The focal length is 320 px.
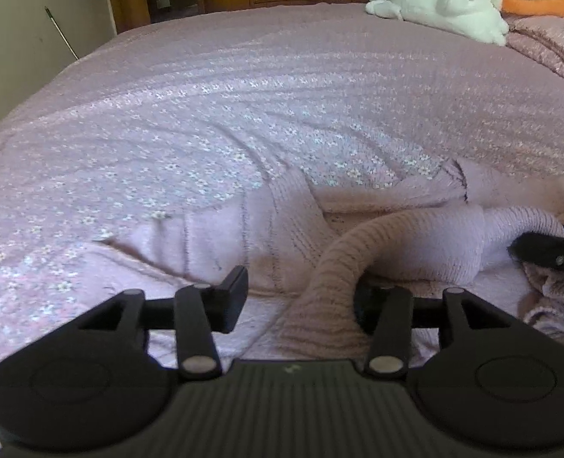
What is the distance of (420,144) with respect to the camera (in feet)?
0.98

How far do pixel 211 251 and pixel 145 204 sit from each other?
9.0 cm

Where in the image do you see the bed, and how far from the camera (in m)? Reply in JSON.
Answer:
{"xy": [245, 94], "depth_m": 0.403}

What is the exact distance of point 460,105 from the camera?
36.1 cm

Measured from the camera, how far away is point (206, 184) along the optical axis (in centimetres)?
27.7

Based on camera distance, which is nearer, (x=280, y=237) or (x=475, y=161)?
(x=280, y=237)

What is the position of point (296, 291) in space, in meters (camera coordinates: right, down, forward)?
(0.009, 0.039, 0.194)

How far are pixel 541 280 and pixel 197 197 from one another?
0.27m

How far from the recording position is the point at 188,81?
1.506ft

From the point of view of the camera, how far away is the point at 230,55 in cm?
54.9

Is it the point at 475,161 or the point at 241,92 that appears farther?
the point at 241,92

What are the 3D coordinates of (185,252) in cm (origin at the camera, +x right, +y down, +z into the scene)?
(-6.8, 1.7, 21.8)

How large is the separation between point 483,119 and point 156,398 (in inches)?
17.14

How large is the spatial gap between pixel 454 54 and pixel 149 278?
69.2cm

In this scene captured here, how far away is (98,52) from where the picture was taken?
783mm

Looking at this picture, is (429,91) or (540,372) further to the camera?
(429,91)

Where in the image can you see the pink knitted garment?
(374, 240)

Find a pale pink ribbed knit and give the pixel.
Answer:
(417, 248)

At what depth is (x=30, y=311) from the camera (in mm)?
185

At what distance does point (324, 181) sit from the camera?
269 mm
